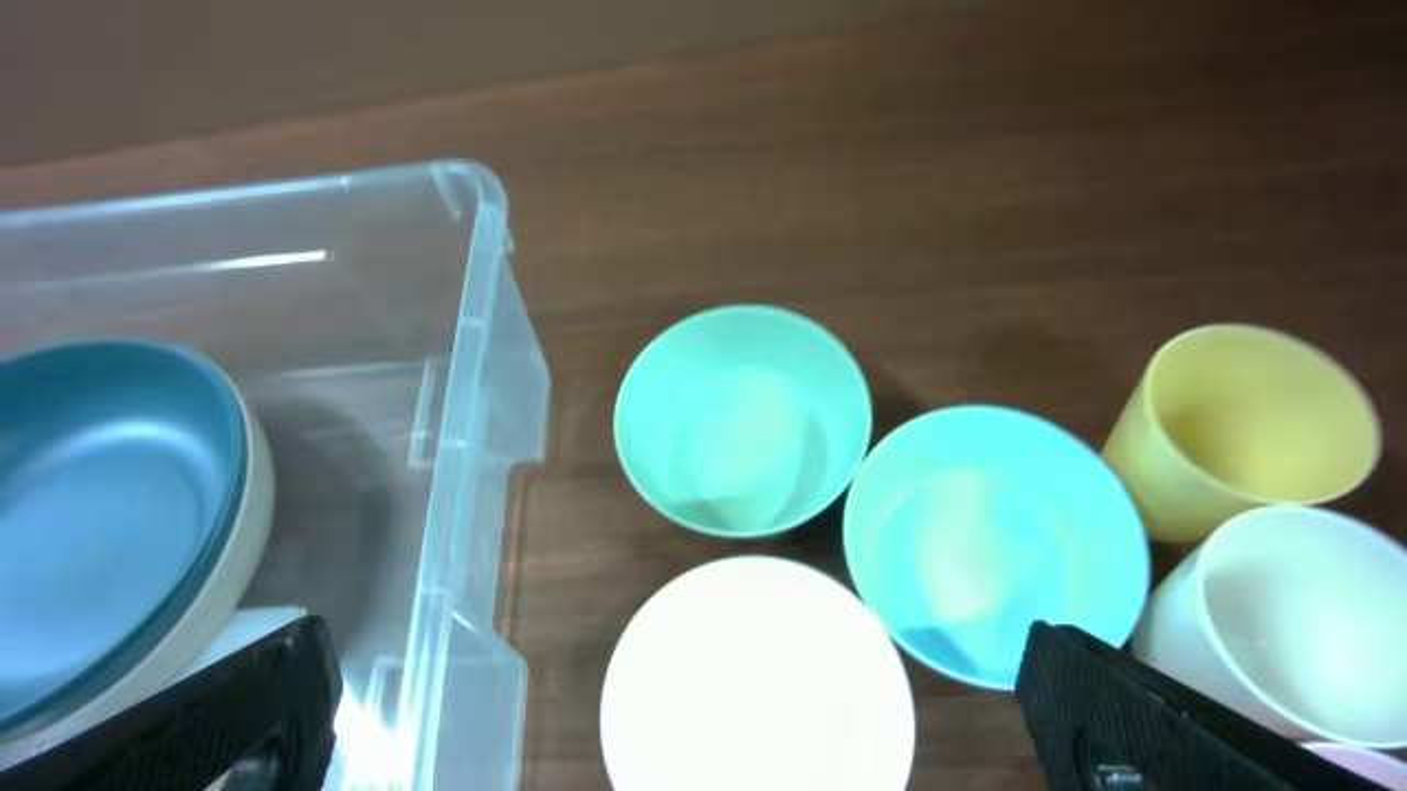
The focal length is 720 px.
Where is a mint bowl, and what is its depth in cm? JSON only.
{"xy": [741, 418], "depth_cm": 38.1}
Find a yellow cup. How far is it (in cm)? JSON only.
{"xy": [1236, 429], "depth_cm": 31.2}
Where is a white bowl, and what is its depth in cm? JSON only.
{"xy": [752, 669], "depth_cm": 32.2}
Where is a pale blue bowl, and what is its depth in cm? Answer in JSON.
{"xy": [994, 539], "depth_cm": 33.6}
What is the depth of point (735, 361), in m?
0.385
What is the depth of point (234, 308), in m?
0.379
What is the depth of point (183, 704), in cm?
6.7
